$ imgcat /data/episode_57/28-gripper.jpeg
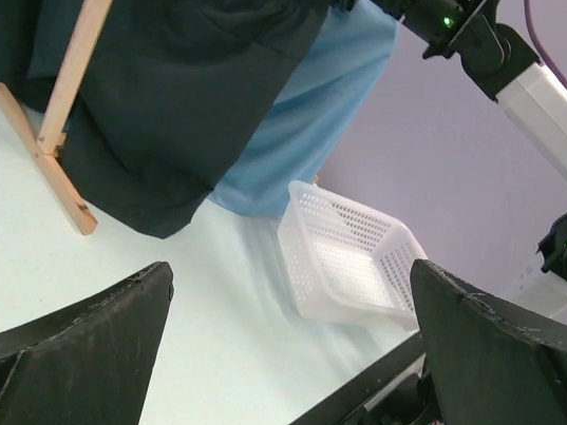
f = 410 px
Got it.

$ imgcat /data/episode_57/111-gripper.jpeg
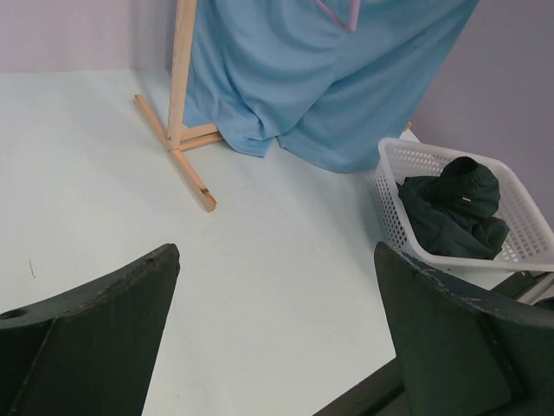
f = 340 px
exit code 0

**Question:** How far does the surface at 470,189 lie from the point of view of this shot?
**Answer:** 66.8 cm or so.

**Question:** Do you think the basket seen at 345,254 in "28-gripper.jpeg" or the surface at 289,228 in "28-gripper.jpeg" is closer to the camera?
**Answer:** The surface at 289,228 in "28-gripper.jpeg" is closer.

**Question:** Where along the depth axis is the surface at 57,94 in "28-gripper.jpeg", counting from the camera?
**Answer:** 51.6 cm or so.

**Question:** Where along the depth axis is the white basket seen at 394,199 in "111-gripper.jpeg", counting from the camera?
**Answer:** It's 56.2 cm away.

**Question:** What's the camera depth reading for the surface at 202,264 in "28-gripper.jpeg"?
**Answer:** Somewhere near 62.5 cm.

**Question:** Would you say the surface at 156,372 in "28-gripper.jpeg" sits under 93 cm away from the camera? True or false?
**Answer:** true

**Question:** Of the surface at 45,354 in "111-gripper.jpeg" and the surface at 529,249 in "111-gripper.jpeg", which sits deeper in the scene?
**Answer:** That would be the surface at 529,249 in "111-gripper.jpeg".

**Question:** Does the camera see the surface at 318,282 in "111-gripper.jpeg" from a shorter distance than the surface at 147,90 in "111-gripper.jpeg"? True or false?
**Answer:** true

